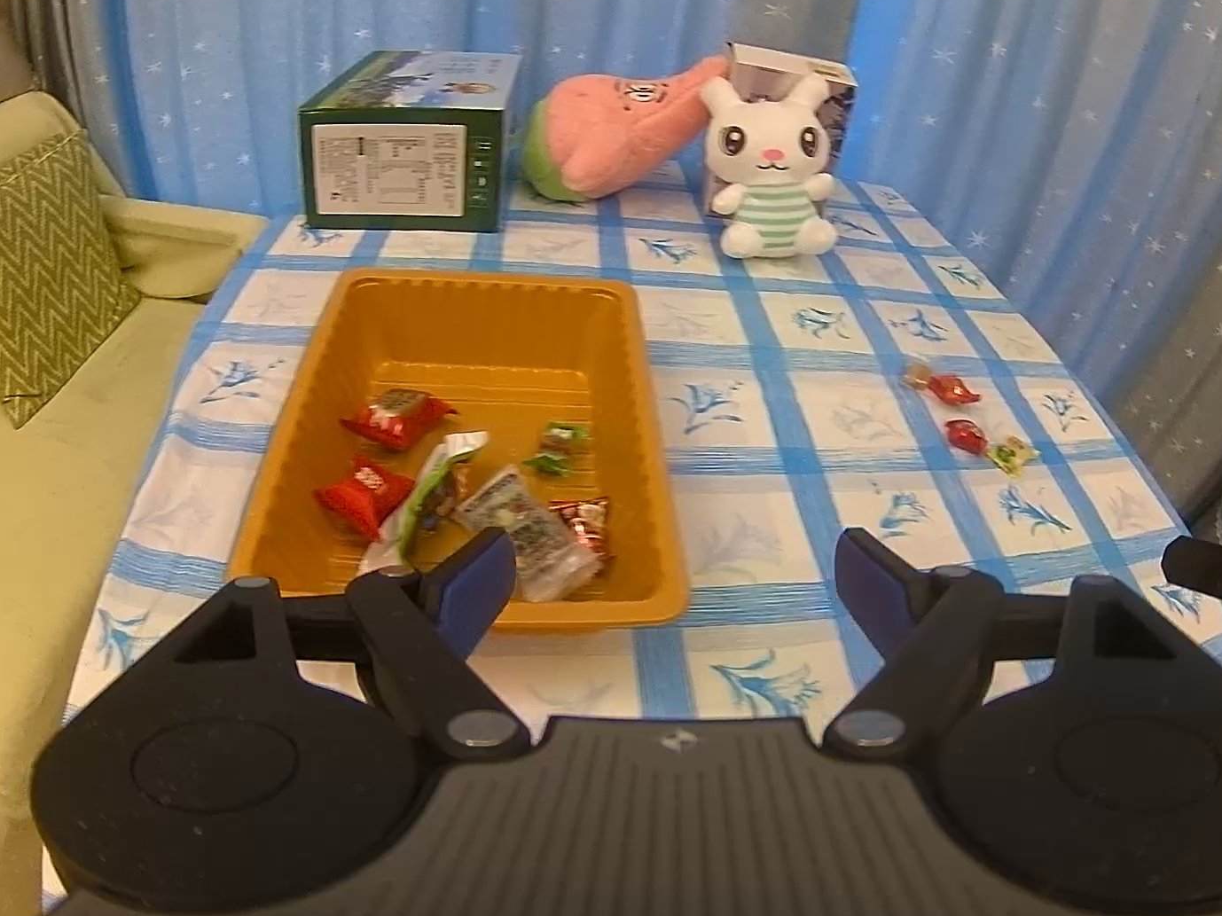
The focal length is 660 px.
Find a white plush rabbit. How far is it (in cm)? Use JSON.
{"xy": [765, 147], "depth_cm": 60.3}
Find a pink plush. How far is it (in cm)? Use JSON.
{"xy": [598, 131], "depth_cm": 63.8}
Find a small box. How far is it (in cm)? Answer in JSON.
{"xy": [406, 135], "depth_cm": 54.6}
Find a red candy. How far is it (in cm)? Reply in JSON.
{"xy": [372, 491], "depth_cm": 33.6}
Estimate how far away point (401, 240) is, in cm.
58.8
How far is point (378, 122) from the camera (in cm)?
53.4
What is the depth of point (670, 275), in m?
0.612
